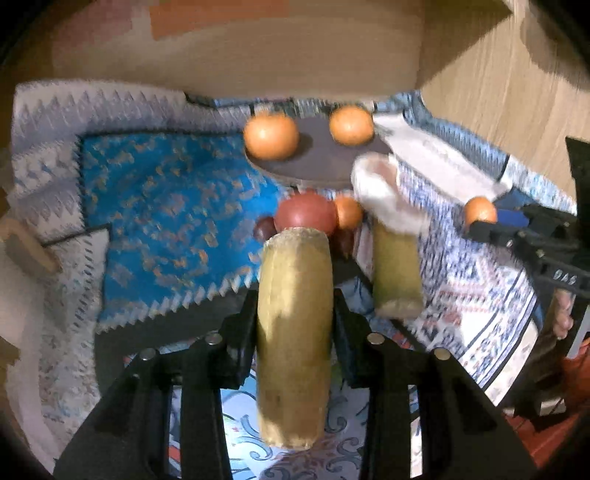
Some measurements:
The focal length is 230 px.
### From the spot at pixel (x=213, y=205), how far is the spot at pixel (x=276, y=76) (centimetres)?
25.0cm.

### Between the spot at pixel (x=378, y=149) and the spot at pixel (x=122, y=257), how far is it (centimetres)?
34.2cm.

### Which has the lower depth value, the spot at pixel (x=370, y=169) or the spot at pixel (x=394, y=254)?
The spot at pixel (x=394, y=254).

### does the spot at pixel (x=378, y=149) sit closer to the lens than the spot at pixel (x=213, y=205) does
No.

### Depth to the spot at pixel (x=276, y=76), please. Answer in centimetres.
30.4cm.

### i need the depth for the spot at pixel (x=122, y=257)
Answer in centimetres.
18.4cm.

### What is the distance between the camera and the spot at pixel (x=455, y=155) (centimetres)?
32.2cm.

